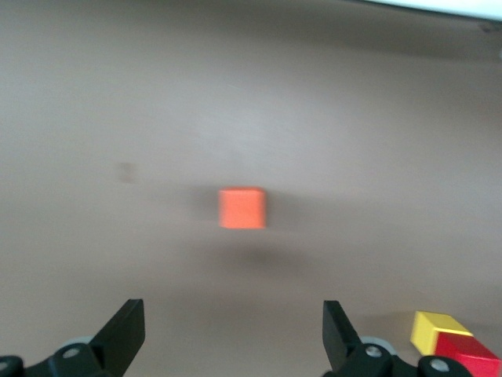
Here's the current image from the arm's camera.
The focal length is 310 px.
Along the gripper's pointing direction, the red block at (463, 349) lies ahead of the fingertips by 19 cm.
Moving straight along its axis, the tool tip reaches the level of the yellow cube at (429, 323) after 24 cm.
Looking down the gripper's axis, the fingertips are behind the orange-red cube at (241, 203) by 23 cm.
In the camera picture, the vertical way to aim at the yellow cube at (429, 323) is down.
The TCP must translate sideways to align with the yellow cube at (429, 323), by 25 cm to the right.
